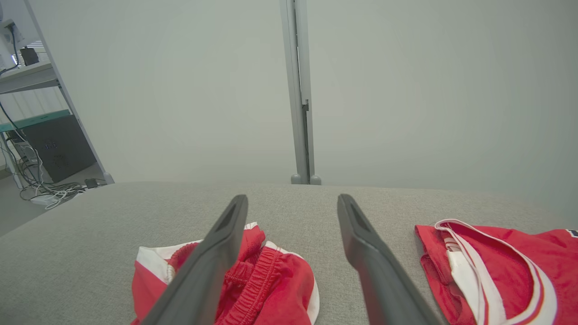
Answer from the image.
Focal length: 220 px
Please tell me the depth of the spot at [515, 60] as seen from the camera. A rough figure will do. It's about 20 inches away.
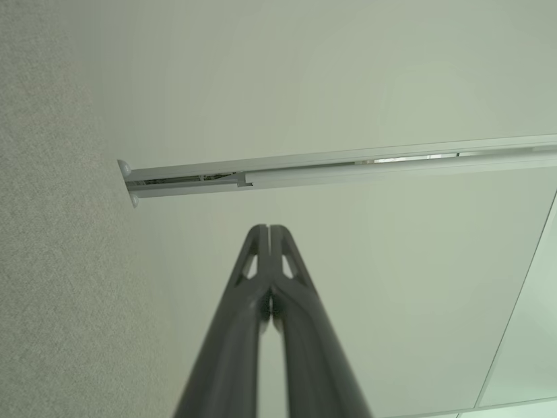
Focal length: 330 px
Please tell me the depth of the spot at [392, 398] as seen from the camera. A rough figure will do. It's about 47 inches away.
